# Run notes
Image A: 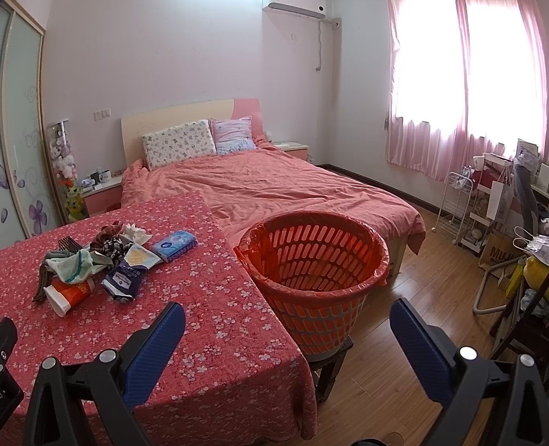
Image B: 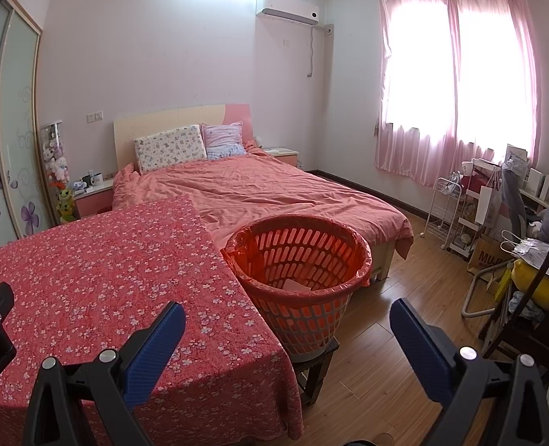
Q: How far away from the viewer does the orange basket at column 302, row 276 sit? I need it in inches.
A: 23.7 in
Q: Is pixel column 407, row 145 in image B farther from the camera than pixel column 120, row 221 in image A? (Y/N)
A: Y
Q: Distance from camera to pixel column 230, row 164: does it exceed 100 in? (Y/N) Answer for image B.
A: N
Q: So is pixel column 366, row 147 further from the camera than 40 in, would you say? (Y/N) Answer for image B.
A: Y
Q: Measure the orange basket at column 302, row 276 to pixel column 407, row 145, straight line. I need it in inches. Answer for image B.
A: 83.1 in
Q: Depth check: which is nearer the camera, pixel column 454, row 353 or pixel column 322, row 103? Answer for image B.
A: Pixel column 454, row 353
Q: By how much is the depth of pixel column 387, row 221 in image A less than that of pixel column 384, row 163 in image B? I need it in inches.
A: 52.9 in
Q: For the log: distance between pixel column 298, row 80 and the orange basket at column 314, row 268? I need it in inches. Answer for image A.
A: 105.2 in
